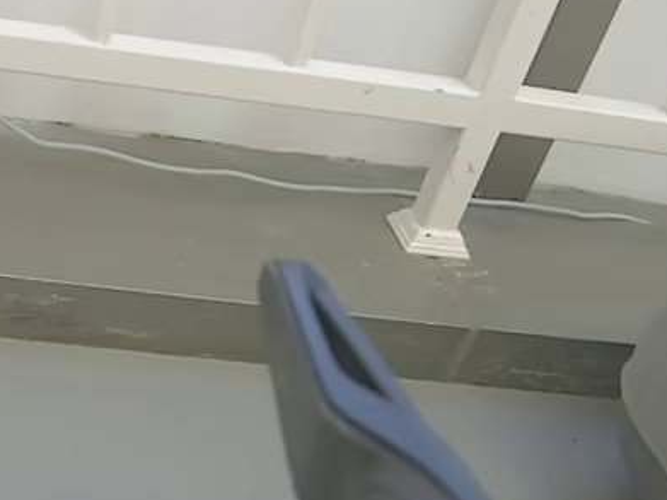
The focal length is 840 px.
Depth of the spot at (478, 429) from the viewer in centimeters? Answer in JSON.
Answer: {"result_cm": 86.7}
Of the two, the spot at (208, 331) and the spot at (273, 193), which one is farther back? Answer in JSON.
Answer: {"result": "spot at (273, 193)"}
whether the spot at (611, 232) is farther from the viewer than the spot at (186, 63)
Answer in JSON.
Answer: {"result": true}
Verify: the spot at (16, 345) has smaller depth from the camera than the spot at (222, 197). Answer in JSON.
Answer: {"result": true}
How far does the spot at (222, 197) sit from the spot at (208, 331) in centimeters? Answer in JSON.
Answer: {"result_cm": 20.5}
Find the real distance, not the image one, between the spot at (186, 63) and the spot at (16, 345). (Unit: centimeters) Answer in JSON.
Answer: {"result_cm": 31.7}
